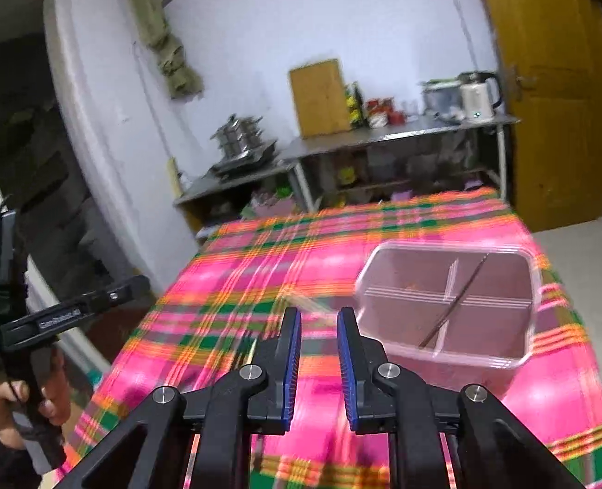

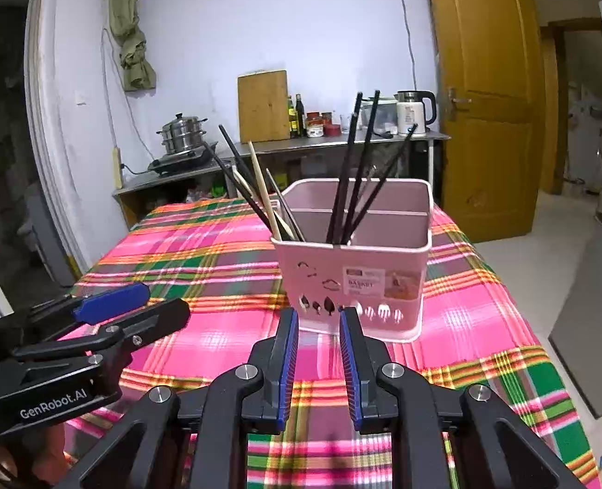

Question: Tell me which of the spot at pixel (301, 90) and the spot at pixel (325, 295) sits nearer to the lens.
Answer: the spot at pixel (325, 295)

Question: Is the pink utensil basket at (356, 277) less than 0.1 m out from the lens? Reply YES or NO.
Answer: NO

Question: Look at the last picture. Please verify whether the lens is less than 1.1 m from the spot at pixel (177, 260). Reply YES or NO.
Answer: YES

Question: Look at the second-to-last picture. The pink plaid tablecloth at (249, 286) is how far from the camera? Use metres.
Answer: about 0.52 m

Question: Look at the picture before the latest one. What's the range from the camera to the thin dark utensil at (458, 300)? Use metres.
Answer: about 0.20 m

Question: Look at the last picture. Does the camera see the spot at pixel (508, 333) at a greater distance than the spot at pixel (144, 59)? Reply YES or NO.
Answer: NO

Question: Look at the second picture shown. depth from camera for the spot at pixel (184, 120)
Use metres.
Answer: about 1.36 m

